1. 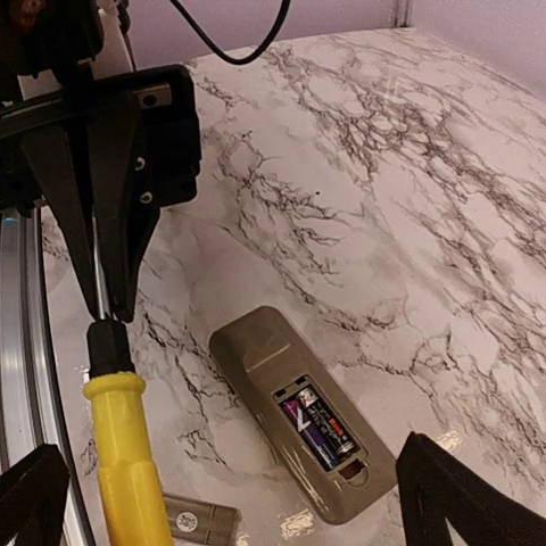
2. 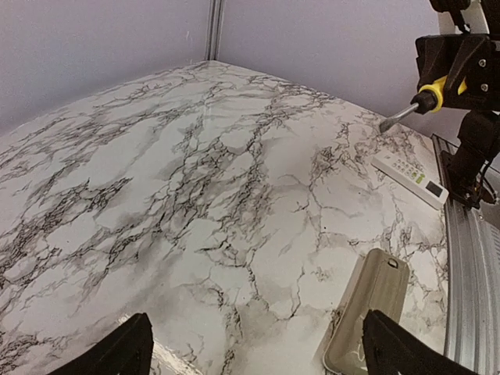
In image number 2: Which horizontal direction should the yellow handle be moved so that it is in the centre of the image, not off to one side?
Left.
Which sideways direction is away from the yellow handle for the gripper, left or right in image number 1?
Right.
